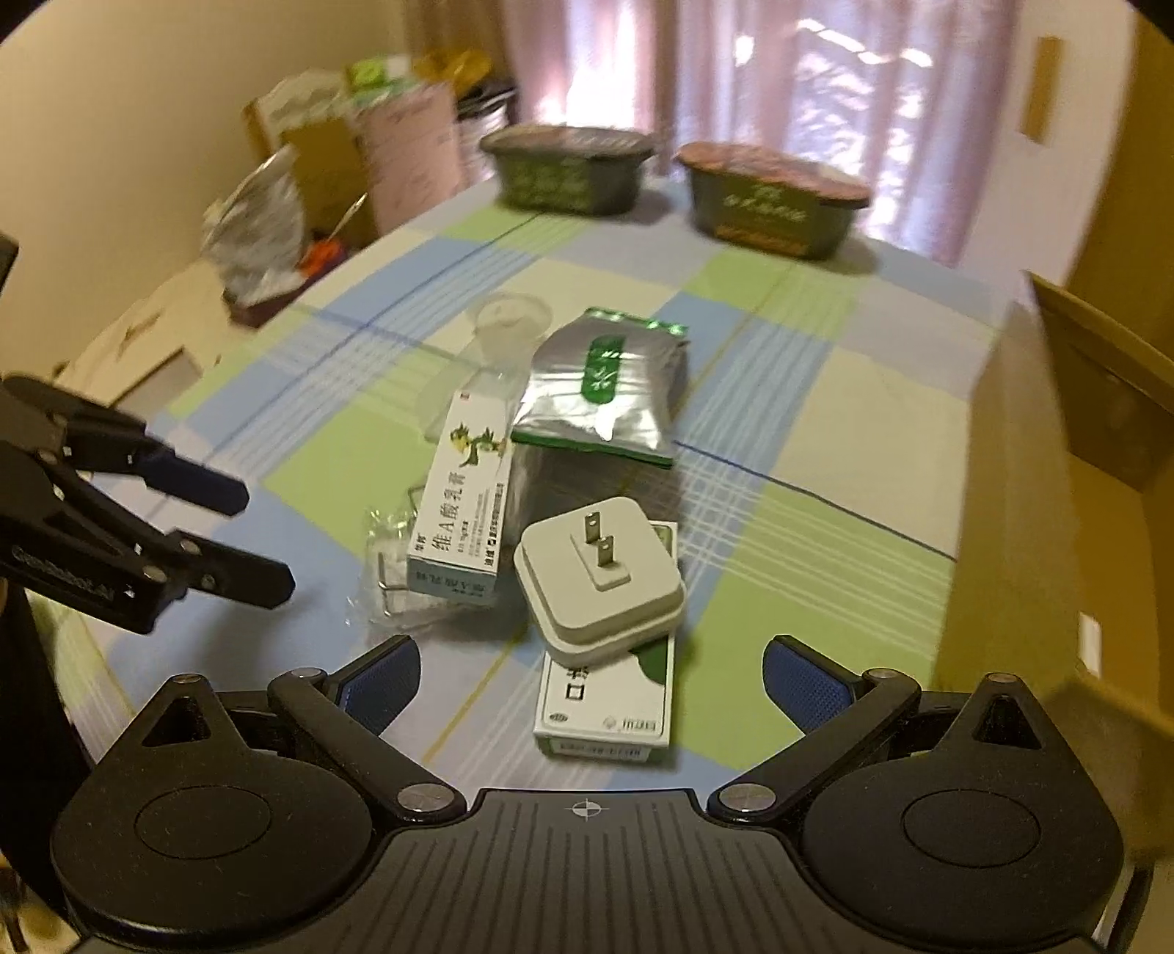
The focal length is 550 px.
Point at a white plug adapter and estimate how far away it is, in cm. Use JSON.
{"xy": [596, 574], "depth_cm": 21.7}
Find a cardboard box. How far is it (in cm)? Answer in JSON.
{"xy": [613, 710], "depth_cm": 21.2}
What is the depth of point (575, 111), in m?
1.322
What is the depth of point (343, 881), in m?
0.039
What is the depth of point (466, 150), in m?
1.280
